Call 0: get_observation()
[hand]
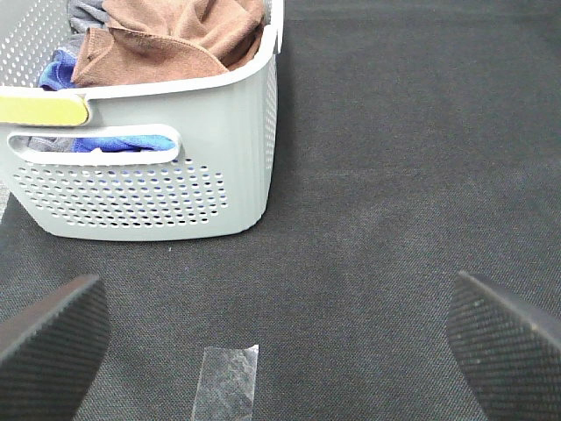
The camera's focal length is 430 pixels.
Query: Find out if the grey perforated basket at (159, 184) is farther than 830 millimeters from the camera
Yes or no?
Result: No
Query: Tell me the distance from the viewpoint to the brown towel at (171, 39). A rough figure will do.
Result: 436 millimeters
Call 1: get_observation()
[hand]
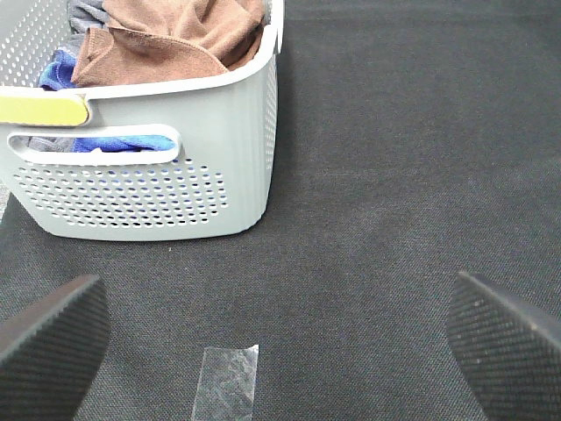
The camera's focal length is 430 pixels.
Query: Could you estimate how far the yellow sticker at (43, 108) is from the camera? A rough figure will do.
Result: 273 millimeters
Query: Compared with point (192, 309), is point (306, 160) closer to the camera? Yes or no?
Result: No
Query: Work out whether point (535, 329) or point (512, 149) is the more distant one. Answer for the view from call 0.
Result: Point (512, 149)
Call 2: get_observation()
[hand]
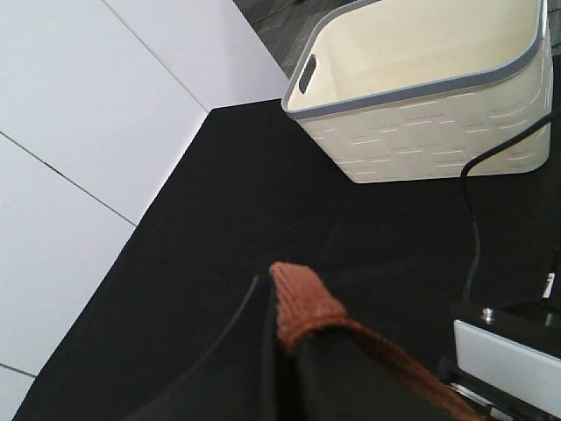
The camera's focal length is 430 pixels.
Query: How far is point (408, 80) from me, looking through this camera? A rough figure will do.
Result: 782 millimeters
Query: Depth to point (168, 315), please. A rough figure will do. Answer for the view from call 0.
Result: 373 millimeters
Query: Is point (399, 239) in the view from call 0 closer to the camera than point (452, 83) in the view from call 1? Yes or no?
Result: Yes
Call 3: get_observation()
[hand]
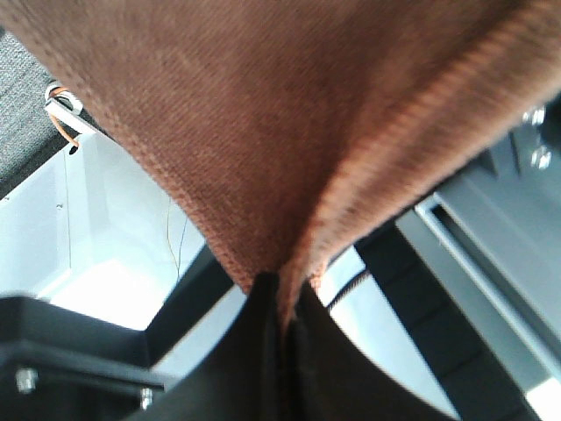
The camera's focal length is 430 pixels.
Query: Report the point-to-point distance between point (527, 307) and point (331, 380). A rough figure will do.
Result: 249 millimeters
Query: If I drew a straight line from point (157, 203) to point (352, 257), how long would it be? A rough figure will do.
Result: 670 millimeters
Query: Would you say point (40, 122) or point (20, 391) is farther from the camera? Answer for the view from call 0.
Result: Point (40, 122)
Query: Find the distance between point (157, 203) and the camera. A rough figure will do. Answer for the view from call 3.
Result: 918 millimeters
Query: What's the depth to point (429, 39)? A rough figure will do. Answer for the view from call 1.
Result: 644 millimeters
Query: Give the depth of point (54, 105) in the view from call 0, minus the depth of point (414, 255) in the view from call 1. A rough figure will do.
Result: -134 millimeters
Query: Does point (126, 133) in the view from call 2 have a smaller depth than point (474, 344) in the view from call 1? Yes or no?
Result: No
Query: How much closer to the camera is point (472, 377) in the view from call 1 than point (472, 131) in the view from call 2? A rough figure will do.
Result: 465 millimeters
